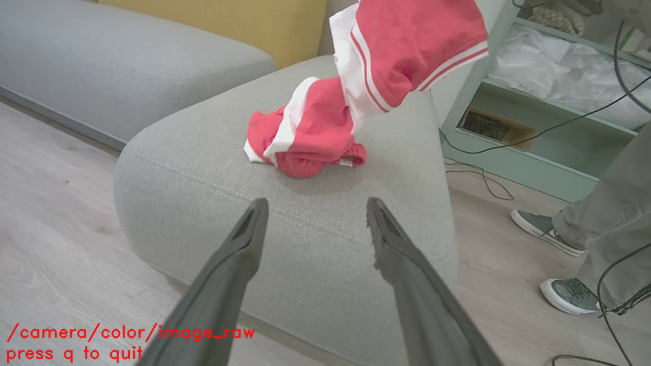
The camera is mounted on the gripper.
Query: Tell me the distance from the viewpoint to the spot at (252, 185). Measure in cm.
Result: 34.0 cm.
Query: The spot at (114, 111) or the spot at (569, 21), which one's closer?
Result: The spot at (114, 111).
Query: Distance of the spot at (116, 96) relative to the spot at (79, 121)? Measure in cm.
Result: 24.7 cm.
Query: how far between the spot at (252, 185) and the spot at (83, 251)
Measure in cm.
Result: 53.4 cm.
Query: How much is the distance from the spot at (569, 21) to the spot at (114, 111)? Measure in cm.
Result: 167.0 cm.
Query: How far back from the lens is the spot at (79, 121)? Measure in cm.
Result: 75.7 cm.
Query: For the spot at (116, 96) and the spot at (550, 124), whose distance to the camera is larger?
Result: The spot at (550, 124).
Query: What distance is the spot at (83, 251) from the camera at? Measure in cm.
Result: 55.4 cm.
